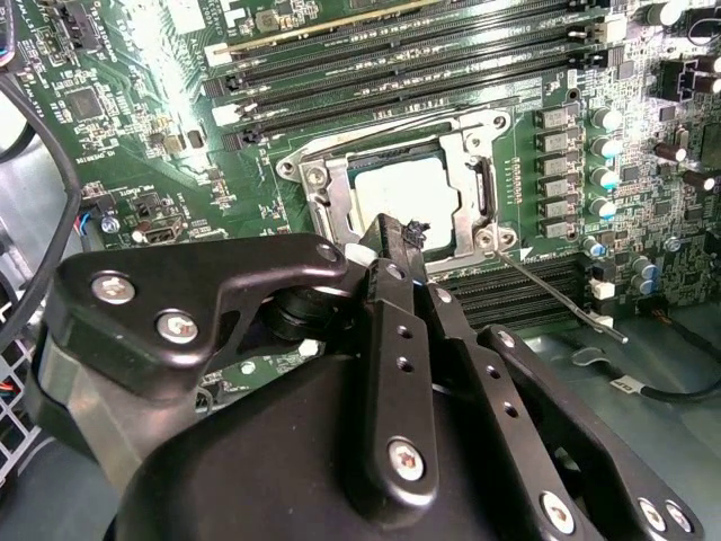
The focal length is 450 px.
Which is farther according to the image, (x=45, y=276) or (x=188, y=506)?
(x=45, y=276)

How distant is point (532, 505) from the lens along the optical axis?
0.212 feet

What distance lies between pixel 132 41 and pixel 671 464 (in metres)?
0.269

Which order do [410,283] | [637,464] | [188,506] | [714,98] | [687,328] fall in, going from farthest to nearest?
[687,328] → [714,98] → [410,283] → [637,464] → [188,506]

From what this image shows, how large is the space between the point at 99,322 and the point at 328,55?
0.145 meters

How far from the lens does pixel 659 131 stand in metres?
0.195

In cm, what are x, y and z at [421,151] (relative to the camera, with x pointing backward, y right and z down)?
(-19.2, 2.7, -5.0)

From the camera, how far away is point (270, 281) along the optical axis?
9.6 cm

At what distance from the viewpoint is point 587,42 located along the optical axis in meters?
0.168

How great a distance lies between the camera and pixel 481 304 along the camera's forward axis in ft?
0.762

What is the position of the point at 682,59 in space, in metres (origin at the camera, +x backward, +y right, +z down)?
(-0.178, 0.131, -0.084)

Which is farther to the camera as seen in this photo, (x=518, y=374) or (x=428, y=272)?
(x=428, y=272)

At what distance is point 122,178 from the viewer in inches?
7.76

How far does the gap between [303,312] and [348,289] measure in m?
0.013

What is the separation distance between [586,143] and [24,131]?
9.59 inches

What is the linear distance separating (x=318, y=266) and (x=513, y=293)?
153 millimetres

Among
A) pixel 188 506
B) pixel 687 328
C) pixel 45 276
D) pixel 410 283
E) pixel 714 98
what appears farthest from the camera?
pixel 687 328

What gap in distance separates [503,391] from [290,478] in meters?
0.048

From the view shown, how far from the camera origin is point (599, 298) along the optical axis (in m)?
0.211

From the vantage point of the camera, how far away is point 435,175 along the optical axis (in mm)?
192

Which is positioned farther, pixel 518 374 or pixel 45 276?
pixel 45 276

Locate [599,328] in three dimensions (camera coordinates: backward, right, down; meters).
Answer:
(-0.220, 0.120, 0.030)

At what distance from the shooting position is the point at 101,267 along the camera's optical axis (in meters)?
0.074
